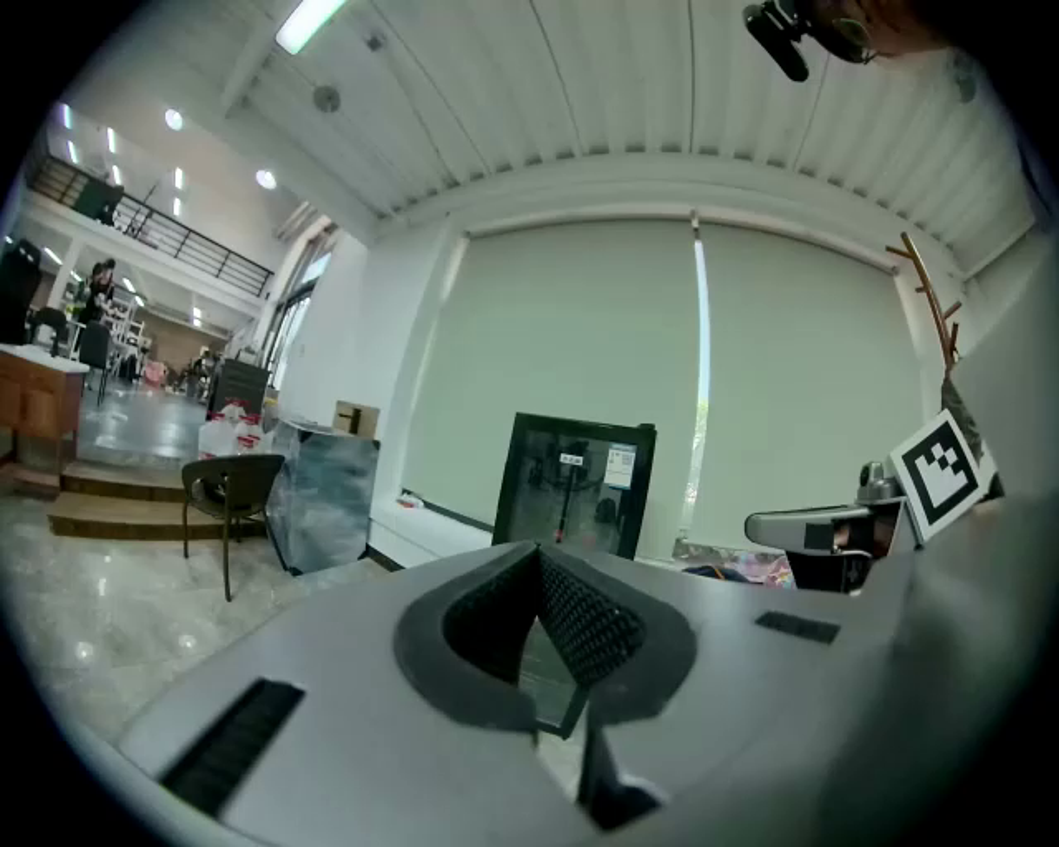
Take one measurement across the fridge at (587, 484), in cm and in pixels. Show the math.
Physical size ≈ 37.4 cm
Opposite edges: (504, 474), (645, 491)
Size in the image = √((645 - 504)² + (491 - 474)²) = 142 px
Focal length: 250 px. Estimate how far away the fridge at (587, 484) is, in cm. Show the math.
Depth = focal length · physical size / size in the image = 250 · 37.4 / 142 = 65.8 cm
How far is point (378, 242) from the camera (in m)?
2.026
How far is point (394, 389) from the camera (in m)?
1.501
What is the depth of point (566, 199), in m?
1.405
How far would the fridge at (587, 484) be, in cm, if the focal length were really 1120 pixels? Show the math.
Depth = focal length · physical size / size in the image = 1120 · 37.4 / 142 = 295.0 cm
